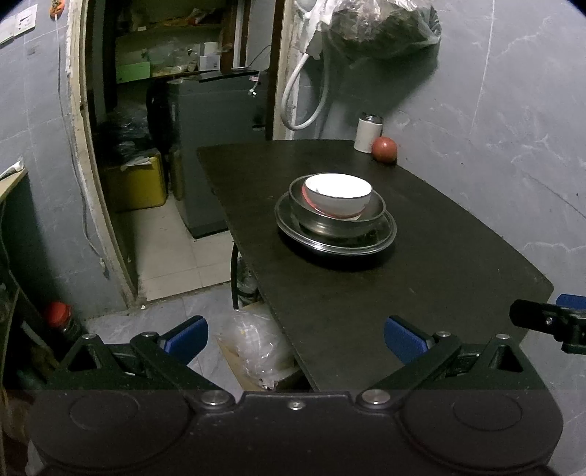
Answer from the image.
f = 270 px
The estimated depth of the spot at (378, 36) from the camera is 0.448 metres.
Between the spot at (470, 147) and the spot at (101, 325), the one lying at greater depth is the spot at (101, 325).
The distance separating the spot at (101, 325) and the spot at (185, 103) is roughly 1.077 metres.
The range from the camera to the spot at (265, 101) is 1.168 metres.
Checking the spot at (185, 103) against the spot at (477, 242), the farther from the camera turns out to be the spot at (185, 103).
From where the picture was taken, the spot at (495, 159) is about 0.428 metres away.
